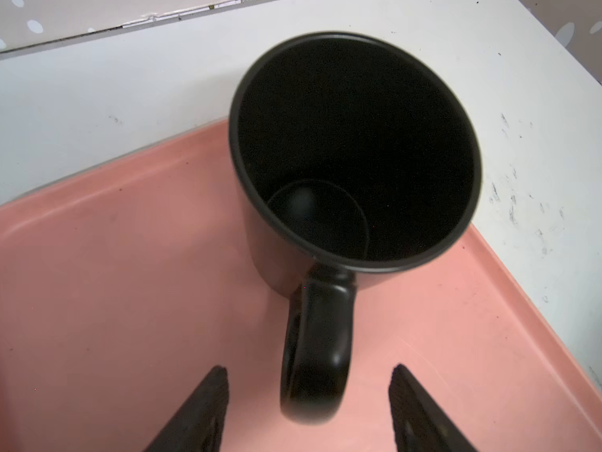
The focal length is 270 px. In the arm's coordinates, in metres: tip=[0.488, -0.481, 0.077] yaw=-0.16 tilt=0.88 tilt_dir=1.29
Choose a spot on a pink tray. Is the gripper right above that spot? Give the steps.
Pink tray: at (103, 290)
Spot straight below the gripper: (305, 379)
Error right in the image ≈ -0.102 m
Error up in the image ≈ 0.036 m
Image right, in the arm's axes = (cos(yaw), sin(yaw)) = (cos(-0.16), sin(-0.16)) = (0.987, -0.159)
Image up, in the arm's axes = (-sin(yaw), cos(yaw)) = (0.159, 0.987)
Move = error right × image right + error up × image up = -0.102 × (0.987, -0.159) + 0.036 × (0.159, 0.987) = (-0.095, 0.052) m
New position = tip + move = (0.488, -0.481) + (-0.095, 0.052) = (0.393, -0.429) m
Length of the move = √((-0.095)² + 0.052²) = 0.108 m
Lined up (within 0.02 m)? 0.108 ≥ 0.02, so no
